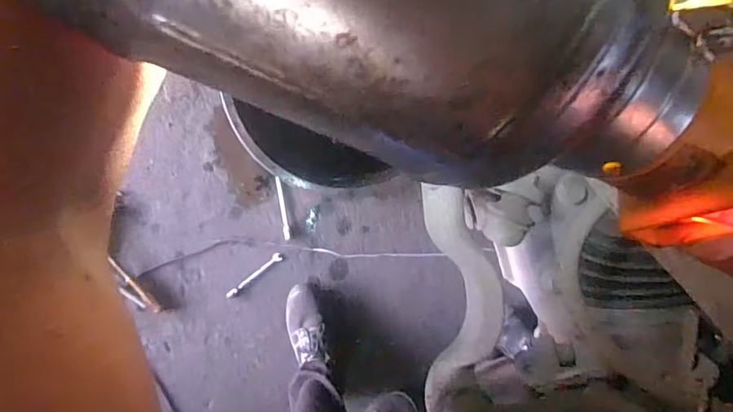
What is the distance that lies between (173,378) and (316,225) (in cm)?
52.2

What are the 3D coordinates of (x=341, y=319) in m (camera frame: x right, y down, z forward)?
(-0.066, 0.300, 1.381)

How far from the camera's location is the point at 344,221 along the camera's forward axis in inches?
55.52

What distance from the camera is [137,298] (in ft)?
4.24

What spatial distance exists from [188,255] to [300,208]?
0.31 meters

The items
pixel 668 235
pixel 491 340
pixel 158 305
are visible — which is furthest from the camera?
pixel 158 305

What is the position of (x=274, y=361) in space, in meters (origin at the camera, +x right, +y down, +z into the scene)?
(-0.236, 0.398, 1.332)

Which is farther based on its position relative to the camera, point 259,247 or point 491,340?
point 259,247

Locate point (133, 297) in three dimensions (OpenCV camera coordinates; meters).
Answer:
(-0.572, 0.225, 1.284)

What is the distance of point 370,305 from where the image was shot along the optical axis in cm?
138.3

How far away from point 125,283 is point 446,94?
1342 millimetres

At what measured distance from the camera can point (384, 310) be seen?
137.9 cm

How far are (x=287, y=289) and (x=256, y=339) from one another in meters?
0.15

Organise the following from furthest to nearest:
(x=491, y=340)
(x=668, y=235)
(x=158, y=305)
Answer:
1. (x=158, y=305)
2. (x=491, y=340)
3. (x=668, y=235)

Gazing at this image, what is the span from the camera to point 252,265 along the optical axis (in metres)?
1.35

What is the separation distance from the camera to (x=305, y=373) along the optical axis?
3.876 ft

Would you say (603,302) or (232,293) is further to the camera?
(232,293)

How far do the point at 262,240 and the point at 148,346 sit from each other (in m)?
0.38

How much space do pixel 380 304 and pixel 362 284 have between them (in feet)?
0.23

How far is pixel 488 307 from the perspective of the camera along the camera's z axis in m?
0.35

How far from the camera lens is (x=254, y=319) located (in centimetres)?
133.7

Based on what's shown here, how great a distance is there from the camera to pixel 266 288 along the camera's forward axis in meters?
1.34

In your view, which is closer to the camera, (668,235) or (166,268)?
(668,235)
